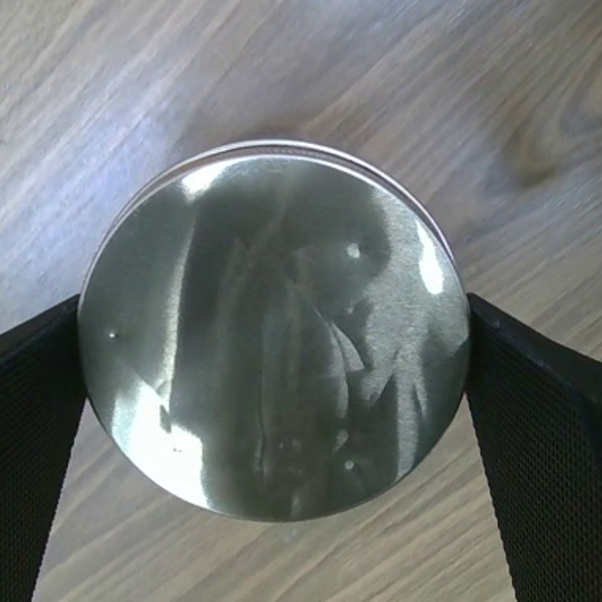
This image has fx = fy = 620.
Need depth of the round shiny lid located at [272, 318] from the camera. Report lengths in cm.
12.1 cm
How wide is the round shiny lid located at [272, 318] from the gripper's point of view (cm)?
7.8 cm
